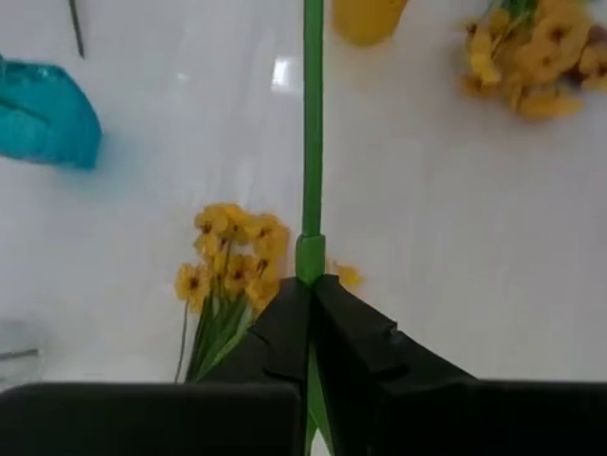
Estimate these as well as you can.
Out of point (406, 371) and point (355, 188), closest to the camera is point (406, 371).
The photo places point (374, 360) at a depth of six centimetres.
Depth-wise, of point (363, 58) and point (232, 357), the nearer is point (232, 357).
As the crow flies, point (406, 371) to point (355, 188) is thirty centimetres.
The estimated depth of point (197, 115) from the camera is thirty-seven centimetres.
